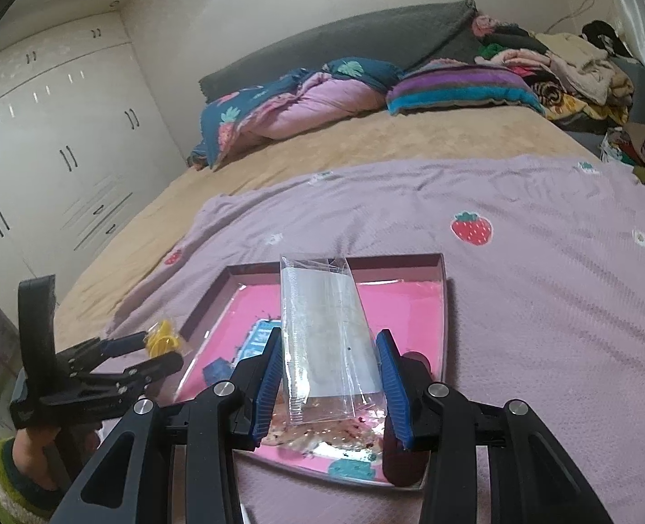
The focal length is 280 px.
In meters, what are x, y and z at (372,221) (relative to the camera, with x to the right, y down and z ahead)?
(0.076, -0.062, 0.416)

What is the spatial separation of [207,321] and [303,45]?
6.426 feet

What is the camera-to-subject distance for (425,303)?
27.4 centimetres

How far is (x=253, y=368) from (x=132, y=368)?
0.486 ft

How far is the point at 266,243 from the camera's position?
465 mm

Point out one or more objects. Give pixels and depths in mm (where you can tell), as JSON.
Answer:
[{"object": "box", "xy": [396, 261], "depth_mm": 299}, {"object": "yellow earrings", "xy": [164, 337], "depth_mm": 224}, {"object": "clear plastic packet", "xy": [324, 333]}]

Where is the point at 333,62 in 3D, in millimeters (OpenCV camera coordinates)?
(44, -924, 1040)

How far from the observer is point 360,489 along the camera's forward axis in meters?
0.155

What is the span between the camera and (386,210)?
1.400 ft

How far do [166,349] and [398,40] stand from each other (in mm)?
1964

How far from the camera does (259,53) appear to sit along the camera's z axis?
5.296 ft

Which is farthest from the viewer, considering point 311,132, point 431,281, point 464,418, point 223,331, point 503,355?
point 311,132

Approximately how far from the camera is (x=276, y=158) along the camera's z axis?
3.172 ft

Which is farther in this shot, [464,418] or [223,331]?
[223,331]

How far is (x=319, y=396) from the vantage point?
0.343 feet

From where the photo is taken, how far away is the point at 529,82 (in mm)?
828

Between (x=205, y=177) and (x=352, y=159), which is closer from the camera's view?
(x=352, y=159)

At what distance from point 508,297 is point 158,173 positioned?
2857 millimetres
